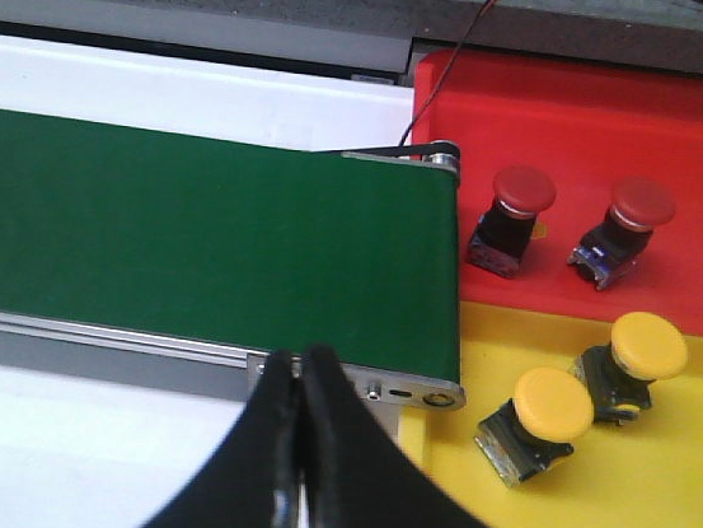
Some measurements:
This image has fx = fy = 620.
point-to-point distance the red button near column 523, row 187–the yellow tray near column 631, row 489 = 180 millimeters
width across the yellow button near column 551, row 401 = 36 millimeters
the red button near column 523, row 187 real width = 37 millimeters
